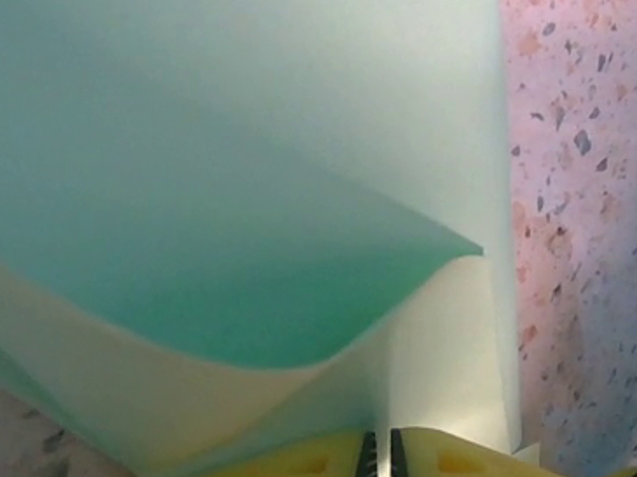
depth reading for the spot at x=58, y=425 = 69 mm.
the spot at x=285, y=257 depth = 78 mm.
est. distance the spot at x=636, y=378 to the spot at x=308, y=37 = 108 mm.
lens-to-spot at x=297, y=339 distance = 82 mm.
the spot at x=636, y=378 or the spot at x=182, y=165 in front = The spot at x=182, y=165.
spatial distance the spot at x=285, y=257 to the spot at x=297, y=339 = 11 mm.
